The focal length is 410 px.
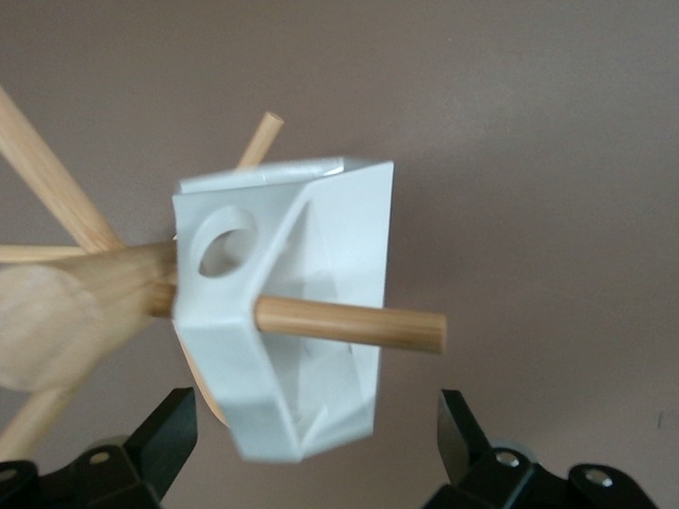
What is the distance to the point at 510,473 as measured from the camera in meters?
0.099

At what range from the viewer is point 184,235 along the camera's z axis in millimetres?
120

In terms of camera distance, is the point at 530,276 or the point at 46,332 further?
the point at 530,276

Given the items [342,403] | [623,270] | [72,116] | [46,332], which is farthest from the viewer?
[623,270]

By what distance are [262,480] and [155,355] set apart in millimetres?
156

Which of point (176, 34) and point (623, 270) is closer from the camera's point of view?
point (176, 34)

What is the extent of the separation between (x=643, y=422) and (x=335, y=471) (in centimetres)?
33.9

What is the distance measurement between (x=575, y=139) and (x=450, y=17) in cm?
17.0

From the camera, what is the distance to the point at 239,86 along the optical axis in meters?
0.354

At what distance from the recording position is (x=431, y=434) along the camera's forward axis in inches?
16.12

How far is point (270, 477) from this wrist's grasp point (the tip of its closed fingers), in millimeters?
275

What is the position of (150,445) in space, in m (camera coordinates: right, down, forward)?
(-0.054, 0.053, 0.115)

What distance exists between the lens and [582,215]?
1.354 feet

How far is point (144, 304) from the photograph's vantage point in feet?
0.364

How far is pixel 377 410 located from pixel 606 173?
331 millimetres

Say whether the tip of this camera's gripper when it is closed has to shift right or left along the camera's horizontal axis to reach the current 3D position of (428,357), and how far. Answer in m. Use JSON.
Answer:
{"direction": "right", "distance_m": 0.094}

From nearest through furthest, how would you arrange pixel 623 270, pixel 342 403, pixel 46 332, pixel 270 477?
pixel 46 332, pixel 342 403, pixel 270 477, pixel 623 270

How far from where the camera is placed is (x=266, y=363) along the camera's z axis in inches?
4.47

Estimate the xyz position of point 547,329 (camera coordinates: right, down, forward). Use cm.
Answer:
(21.0, 7.2, 41.8)

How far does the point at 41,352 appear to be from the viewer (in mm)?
81

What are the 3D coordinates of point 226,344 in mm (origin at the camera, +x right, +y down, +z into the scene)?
(-31, 22, 108)

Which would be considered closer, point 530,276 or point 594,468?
point 594,468

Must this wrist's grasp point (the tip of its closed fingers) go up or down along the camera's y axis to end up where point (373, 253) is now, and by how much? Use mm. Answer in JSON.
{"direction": "up", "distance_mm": 64}

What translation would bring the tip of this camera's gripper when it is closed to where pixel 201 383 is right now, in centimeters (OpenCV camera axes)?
(-11.5, 4.8, 19.8)

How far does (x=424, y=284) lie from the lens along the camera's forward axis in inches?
15.54

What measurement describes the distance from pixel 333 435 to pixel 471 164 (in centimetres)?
31.2

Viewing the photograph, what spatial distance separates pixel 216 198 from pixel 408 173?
0.936ft
